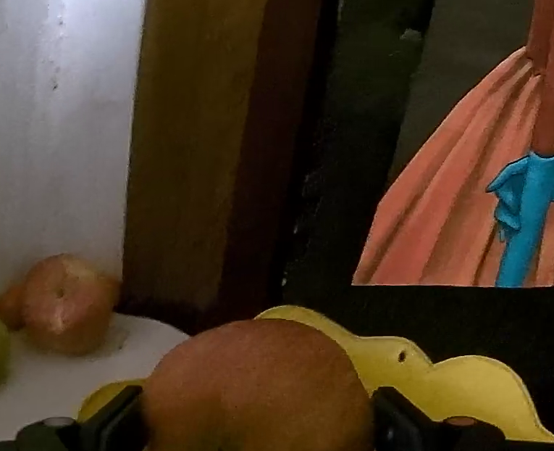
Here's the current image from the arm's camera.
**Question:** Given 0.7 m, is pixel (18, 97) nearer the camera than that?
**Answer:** Yes

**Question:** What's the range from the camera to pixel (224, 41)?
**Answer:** 0.327 m

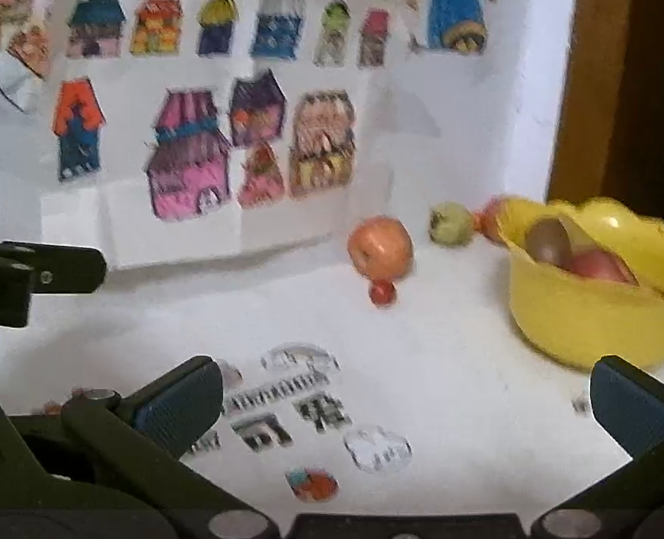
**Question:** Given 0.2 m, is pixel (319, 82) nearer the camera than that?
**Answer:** No

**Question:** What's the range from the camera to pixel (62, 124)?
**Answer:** 0.409 m

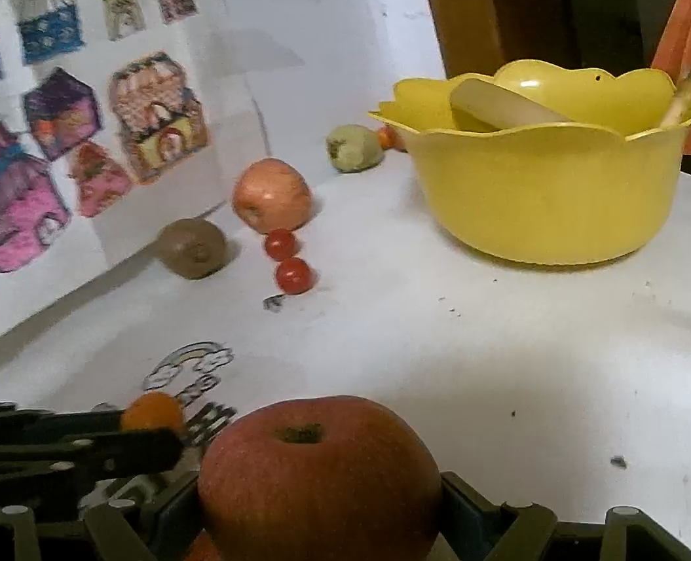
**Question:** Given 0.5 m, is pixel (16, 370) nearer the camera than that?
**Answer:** Yes

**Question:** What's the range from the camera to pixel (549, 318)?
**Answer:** 0.248 m

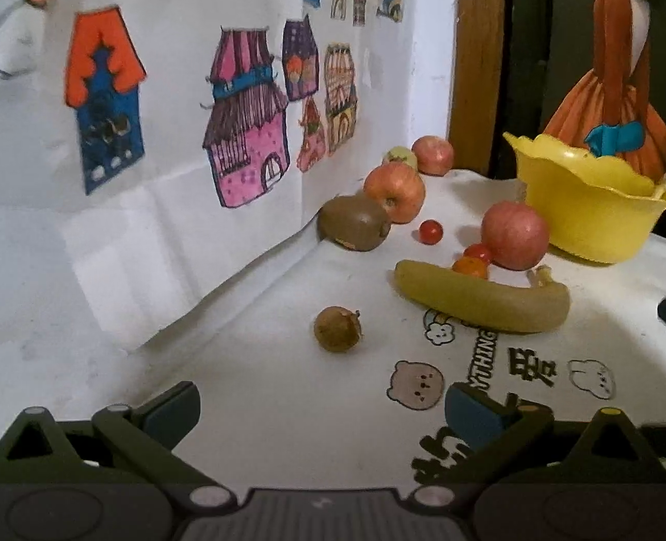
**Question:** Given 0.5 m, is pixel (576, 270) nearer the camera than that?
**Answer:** Yes

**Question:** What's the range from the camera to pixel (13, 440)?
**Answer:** 0.063 m

